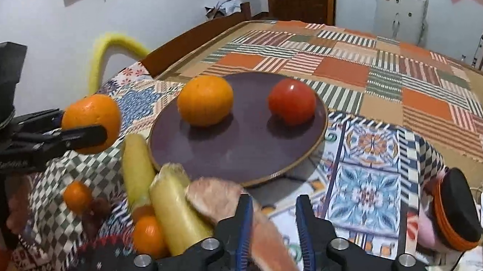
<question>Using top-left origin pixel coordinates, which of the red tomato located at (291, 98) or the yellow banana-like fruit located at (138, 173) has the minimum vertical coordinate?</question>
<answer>the red tomato</answer>
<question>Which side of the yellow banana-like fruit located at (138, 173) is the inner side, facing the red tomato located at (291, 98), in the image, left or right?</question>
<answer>right</answer>
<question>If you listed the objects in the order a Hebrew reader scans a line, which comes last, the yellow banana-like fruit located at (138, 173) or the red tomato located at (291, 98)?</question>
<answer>the yellow banana-like fruit</answer>
